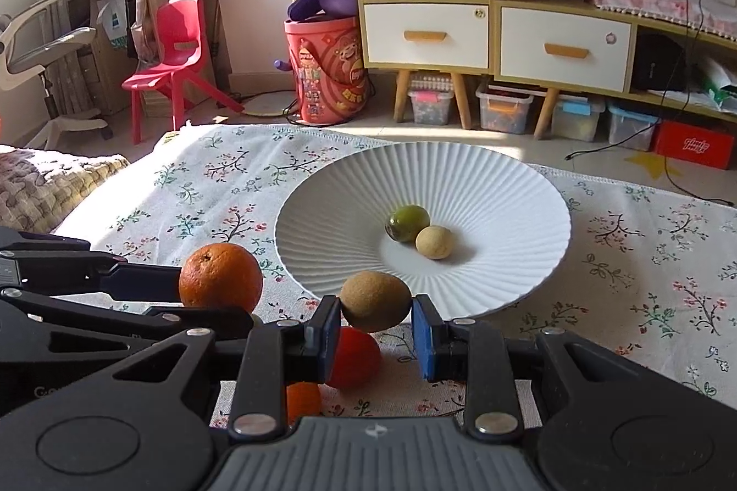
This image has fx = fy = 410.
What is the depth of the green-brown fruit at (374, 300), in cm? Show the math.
True span: about 2.1 cm
Edge pixels: (370, 332), (378, 272)
Span in the image = sqrt((378 - 370)^2 + (332 - 272)^2) = 61 px
Depth = focal length * true span / span in the image = 410 * 2.1 / 61 = 14.1 cm
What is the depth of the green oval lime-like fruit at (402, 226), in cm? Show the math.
True span: about 3.2 cm
Edge pixels: (391, 238), (422, 207)
Span in the image = sqrt((422 - 391)^2 + (238 - 207)^2) = 44 px
Depth = focal length * true span / span in the image = 410 * 3.2 / 44 = 29.8 cm
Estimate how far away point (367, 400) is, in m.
0.207
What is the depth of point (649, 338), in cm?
22.0
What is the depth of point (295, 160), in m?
0.431
